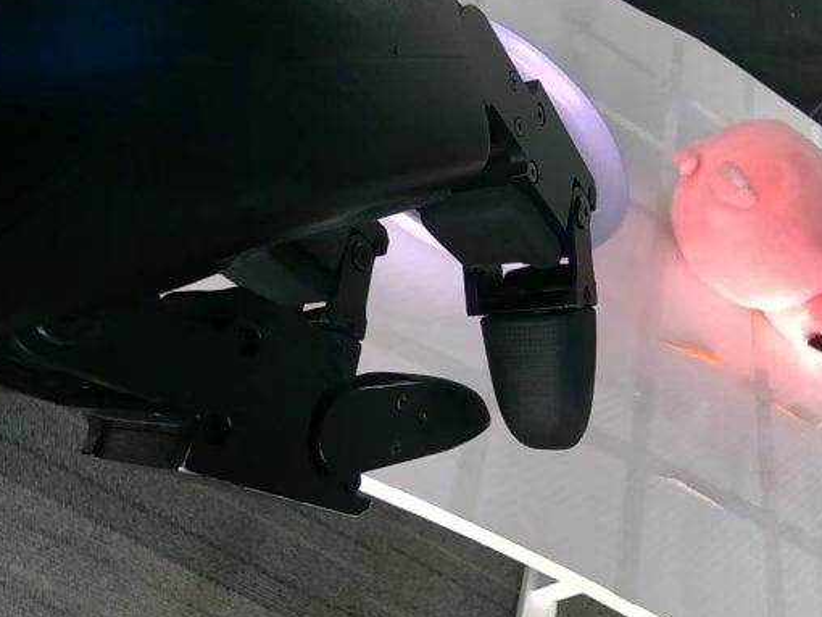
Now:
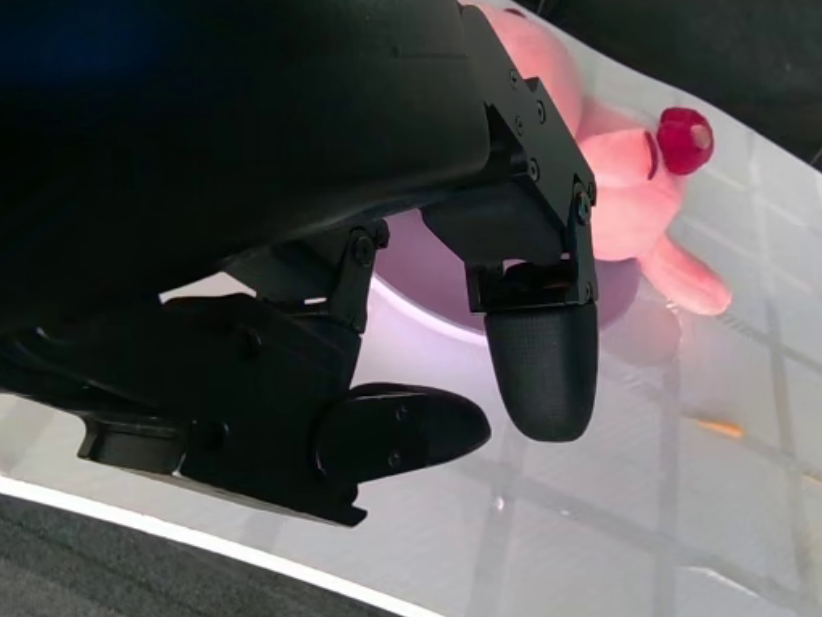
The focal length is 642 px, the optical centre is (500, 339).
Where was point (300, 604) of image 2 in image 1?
[290, 531]
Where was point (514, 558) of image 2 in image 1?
[494, 456]
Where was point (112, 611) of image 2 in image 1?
[107, 529]
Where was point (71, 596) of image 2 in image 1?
[68, 513]
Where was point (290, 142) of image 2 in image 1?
on the gripper
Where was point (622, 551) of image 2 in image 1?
[597, 458]
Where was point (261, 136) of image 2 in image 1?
on the gripper
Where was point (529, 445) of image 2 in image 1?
hidden
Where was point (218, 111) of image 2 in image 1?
on the gripper
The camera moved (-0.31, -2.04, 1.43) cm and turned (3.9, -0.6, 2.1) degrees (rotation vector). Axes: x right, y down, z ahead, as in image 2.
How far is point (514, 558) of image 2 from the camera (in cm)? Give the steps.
Same point in image 1: (494, 456)
Lens distortion: small
With the camera's turn undone = (494, 456) rotated by (-3.9, 0.6, -2.1) degrees = (506, 502)
Disparity in y = 502 - 558 = -56 px
Pixels from centre = 502 - 339 = 163 px
Depth = (focal length · move down - pixels from centre · move ahead) / disparity = (642 · (-2.04) - 163 · 1.43) / (-56) = (-1309.68 - 233.09) / (-56) = -1542.77 / (-56) = 27.5 cm
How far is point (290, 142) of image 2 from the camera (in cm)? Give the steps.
Same point in image 1: it moves with the camera, so can't triangulate
Depth by eye ≈ 6.6 cm
